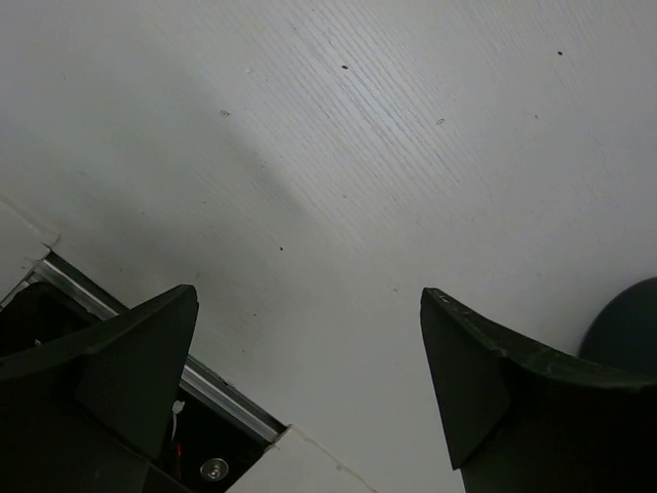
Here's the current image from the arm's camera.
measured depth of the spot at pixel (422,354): 0.32 meters
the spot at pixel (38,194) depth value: 0.23 meters
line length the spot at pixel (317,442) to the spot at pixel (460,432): 0.24 meters
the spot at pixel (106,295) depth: 0.25 meters
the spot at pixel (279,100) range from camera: 0.25 meters
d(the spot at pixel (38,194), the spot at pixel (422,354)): 0.28 meters
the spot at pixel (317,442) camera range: 0.32 meters
